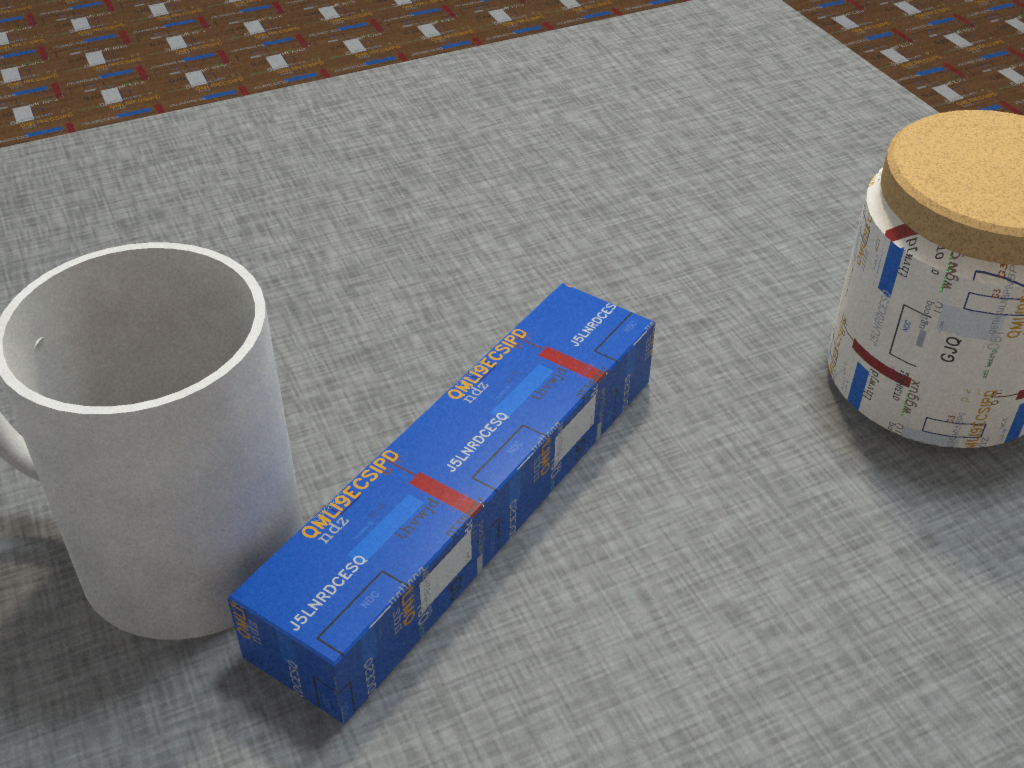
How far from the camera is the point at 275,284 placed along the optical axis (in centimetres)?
53.7

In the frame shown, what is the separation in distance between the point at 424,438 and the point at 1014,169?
0.228 meters

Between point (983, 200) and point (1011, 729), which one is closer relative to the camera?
point (1011, 729)

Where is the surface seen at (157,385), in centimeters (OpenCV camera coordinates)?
(-12.5, 0.1, 42.0)

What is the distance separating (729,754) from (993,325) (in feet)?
0.572

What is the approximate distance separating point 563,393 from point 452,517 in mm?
71

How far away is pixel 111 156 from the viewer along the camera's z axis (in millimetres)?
614

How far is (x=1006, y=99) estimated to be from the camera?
7.185 feet

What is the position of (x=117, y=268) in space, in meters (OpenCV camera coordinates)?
(-0.127, -0.037, 0.383)

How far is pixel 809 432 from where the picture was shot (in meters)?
0.470

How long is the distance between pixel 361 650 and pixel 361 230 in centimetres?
25.8

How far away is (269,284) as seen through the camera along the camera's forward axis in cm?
53.7

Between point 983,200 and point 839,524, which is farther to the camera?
point 839,524

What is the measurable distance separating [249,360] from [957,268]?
23.9 cm

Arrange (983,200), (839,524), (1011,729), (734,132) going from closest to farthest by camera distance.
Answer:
1. (1011,729)
2. (983,200)
3. (839,524)
4. (734,132)

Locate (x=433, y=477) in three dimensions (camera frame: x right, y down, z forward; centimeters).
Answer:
(-2.7, 3.2, 40.6)

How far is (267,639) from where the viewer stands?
37.0 cm

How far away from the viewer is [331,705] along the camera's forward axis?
0.371 m

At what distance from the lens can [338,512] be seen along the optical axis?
15.52 inches

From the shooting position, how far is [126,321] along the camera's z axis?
39.8cm

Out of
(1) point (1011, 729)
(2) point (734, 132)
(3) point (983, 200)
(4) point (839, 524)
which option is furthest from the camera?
(2) point (734, 132)
